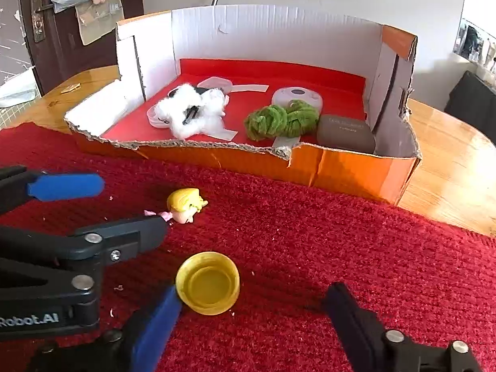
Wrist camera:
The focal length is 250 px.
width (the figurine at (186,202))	2.0 cm
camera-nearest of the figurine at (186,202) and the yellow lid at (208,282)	The yellow lid
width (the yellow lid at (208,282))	3.0 cm
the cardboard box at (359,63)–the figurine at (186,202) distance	26.3 cm
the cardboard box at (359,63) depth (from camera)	23.3 cm
